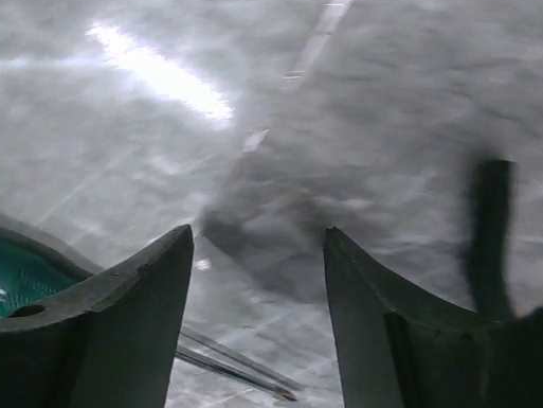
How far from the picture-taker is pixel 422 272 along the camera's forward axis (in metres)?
0.151

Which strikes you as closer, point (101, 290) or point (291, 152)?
point (101, 290)

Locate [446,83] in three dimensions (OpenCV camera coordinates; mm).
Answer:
(52, -36, 123)

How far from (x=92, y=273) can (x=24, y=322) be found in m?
0.120

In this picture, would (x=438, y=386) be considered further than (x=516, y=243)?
No

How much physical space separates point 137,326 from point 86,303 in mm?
17

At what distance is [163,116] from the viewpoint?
14.3 centimetres

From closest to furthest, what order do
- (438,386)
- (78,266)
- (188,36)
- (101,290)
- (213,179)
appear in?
(438,386), (101,290), (188,36), (213,179), (78,266)

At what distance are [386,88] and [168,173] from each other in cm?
8.1

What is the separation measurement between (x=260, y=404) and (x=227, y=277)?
0.070 metres

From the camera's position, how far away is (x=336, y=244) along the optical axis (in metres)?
0.126

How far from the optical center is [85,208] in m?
0.165

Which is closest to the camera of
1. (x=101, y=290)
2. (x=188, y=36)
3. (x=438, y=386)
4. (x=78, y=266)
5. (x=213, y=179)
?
(x=438, y=386)

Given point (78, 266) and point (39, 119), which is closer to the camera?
point (39, 119)

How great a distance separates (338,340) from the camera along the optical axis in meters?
0.125

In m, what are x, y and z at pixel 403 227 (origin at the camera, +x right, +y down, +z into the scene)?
(0.046, 0.008, 0.145)

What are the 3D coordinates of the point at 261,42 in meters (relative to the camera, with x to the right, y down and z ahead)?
(-0.003, -0.050, 0.127)

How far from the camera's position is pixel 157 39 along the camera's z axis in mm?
132

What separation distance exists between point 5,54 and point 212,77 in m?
0.076

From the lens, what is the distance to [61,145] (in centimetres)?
15.5

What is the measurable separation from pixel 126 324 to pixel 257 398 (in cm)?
12.6

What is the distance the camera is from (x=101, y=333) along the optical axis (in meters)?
0.076

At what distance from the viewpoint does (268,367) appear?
18.4 centimetres
